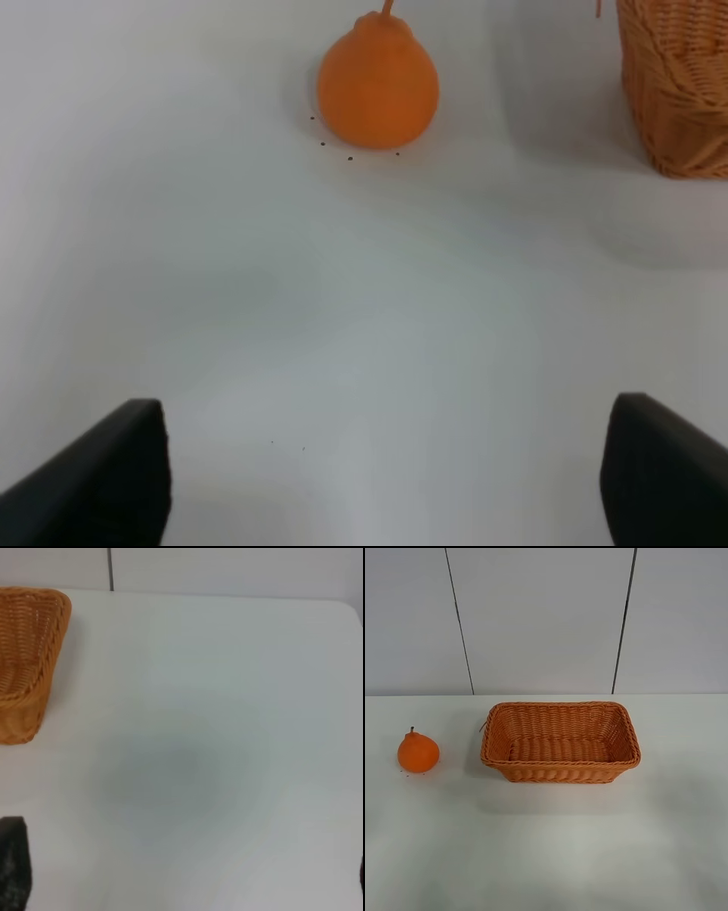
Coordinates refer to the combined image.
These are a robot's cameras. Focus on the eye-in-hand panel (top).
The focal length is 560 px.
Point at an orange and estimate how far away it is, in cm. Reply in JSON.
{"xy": [377, 90], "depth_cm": 41.8}
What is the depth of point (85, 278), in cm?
39.5
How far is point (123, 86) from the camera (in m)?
0.501
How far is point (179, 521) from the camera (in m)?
0.309
